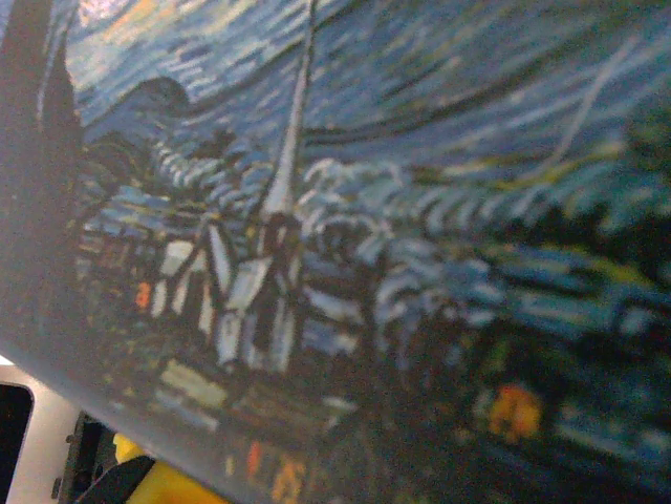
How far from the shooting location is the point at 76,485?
5.63 inches

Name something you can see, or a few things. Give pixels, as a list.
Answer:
- dark-blue swirl-painted tin (367, 210)
